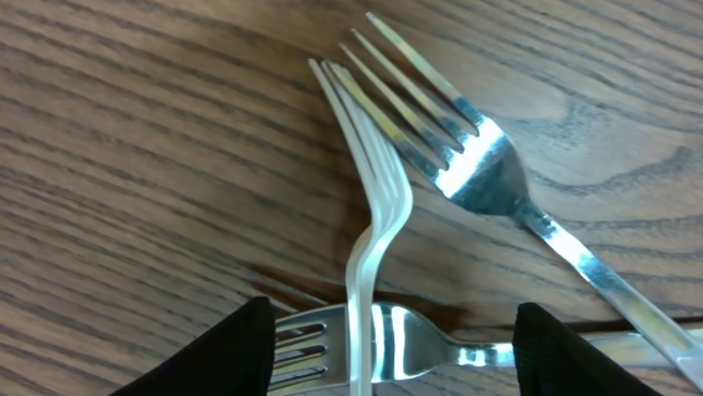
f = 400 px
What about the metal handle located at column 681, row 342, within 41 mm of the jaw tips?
no
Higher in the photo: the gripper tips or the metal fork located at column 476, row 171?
the metal fork located at column 476, row 171
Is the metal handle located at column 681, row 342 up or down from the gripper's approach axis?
down
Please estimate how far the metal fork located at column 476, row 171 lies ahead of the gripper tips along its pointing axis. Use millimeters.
38 mm
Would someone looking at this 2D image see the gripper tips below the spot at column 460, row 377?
no
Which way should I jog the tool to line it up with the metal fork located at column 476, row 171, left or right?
right
